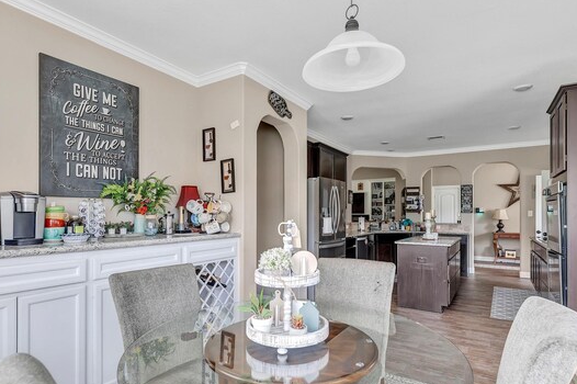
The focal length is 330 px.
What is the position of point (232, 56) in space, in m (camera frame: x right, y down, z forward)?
(-0.52, -1.23, 3.09)

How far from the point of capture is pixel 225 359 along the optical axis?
1.22 m

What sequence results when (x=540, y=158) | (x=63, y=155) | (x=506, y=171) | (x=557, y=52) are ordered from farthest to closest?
(x=506, y=171) > (x=540, y=158) > (x=557, y=52) > (x=63, y=155)

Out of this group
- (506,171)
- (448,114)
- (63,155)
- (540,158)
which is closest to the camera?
(63,155)

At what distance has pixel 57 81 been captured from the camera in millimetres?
2450

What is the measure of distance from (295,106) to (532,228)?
577 centimetres

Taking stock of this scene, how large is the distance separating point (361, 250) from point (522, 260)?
3.50 m

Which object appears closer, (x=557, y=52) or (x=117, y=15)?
(x=117, y=15)

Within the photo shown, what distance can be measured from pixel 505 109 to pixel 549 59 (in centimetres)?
156

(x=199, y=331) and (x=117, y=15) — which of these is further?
(x=117, y=15)

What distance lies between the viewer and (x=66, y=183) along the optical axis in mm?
2466

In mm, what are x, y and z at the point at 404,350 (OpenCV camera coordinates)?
(542, 745, 1558)

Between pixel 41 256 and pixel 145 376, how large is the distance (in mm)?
1028

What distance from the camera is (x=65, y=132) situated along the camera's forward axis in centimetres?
247

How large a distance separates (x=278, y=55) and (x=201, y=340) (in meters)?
2.48

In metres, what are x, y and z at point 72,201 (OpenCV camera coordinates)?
(-1.65, 0.07, 2.51)

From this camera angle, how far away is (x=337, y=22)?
8.40 feet

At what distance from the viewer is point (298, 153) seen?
4.10 m

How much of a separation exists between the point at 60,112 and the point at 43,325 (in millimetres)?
1501

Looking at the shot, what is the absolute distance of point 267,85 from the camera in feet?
11.8

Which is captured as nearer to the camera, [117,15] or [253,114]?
[117,15]

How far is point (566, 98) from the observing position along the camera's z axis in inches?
130

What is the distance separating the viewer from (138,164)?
299 centimetres
